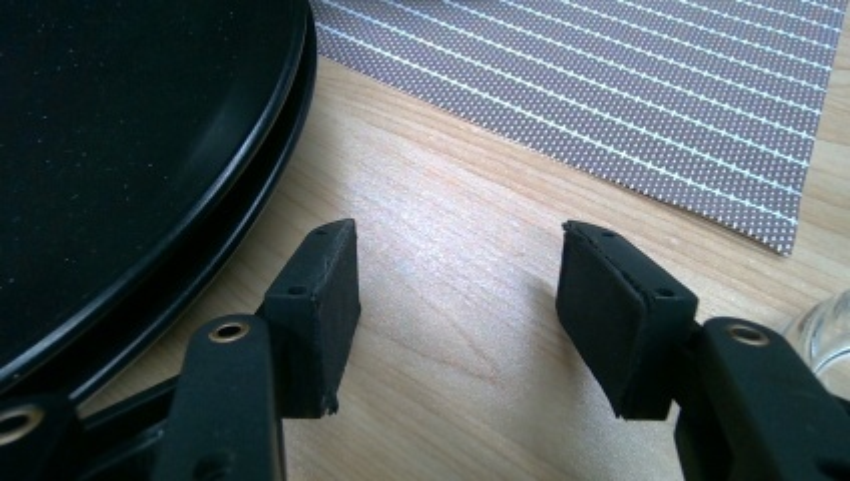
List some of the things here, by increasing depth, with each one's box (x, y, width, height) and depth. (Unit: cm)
- clear glass: [784, 291, 66, 108], 9.8 cm
- black round plate: [0, 0, 307, 397], 10.6 cm
- gray striped placemat: [311, 0, 535, 255], 14.2 cm

